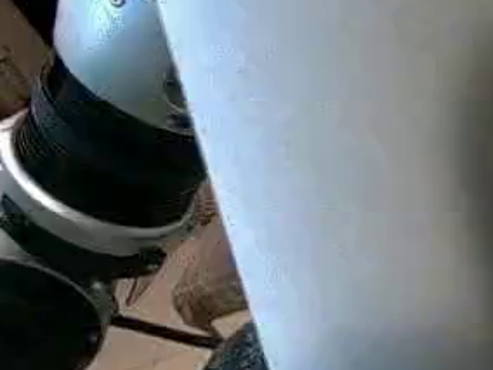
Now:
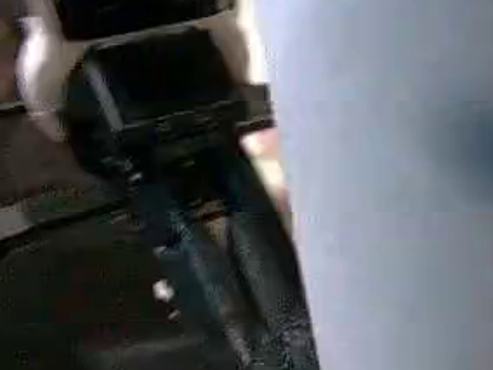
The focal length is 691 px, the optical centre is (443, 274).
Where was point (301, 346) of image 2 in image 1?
on the gripper
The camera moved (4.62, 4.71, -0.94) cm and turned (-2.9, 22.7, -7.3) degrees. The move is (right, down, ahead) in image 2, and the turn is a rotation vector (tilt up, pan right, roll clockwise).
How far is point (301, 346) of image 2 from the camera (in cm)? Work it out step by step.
Match in image 1: it moves with the camera, so can't triangulate
Estimated depth ≈ 8.0 cm
